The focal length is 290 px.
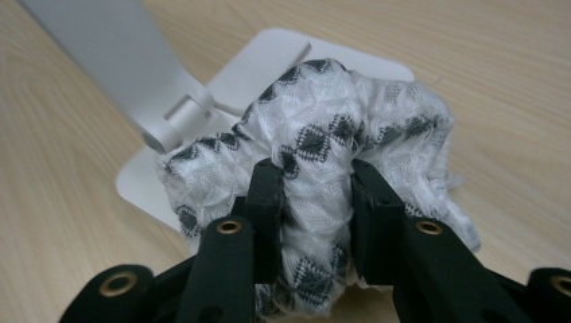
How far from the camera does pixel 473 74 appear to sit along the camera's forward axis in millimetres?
211

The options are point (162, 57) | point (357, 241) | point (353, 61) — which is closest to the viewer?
point (357, 241)

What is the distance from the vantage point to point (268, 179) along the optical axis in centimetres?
8.2

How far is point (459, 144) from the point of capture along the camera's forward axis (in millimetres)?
175

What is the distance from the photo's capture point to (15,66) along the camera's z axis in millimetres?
248

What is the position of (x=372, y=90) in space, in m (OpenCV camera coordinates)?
(0.029, -0.023, 0.097)

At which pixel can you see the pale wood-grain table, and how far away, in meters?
(61,202), 0.167 meters

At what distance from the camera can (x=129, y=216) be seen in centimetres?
15.9

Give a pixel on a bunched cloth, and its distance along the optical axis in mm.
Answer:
(323, 128), 85 mm

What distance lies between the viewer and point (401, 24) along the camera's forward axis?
9.96 inches

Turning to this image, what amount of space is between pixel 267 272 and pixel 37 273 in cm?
13.9

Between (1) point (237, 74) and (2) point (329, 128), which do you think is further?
(1) point (237, 74)

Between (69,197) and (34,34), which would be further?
(34,34)

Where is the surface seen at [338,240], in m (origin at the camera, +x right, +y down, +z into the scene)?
(0.015, 0.022, 0.082)

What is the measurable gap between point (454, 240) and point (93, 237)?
0.542 feet

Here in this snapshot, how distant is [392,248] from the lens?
0.07m

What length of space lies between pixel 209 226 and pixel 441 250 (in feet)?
0.16

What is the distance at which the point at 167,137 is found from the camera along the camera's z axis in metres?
0.13

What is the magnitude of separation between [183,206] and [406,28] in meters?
0.24
